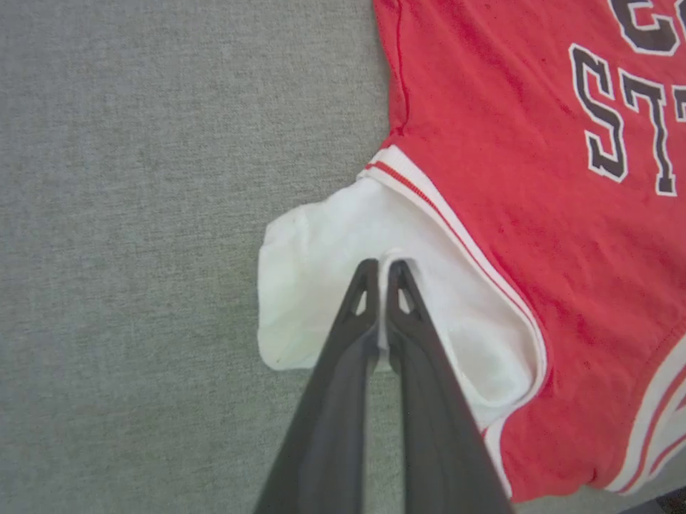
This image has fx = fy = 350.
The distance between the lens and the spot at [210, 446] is 14 cm.
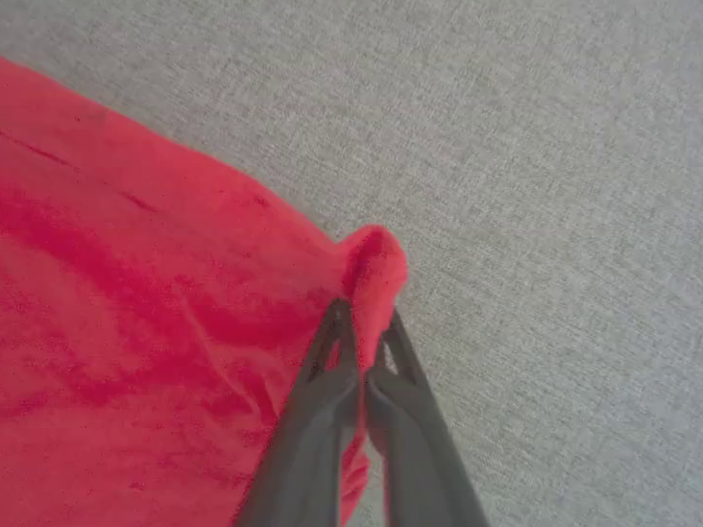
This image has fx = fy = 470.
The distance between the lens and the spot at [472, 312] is 15 cm.
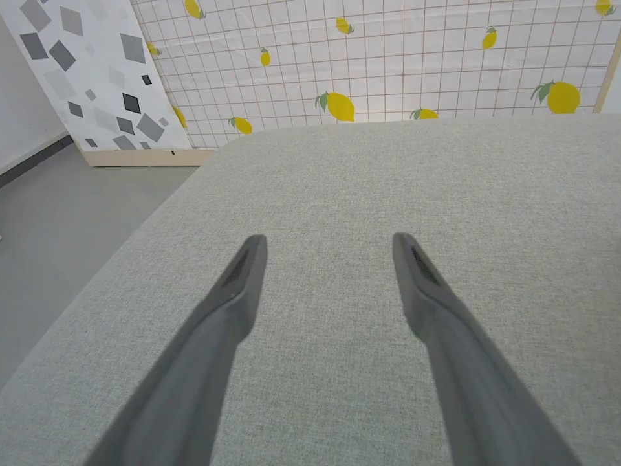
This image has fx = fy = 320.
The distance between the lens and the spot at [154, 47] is 92 cm.
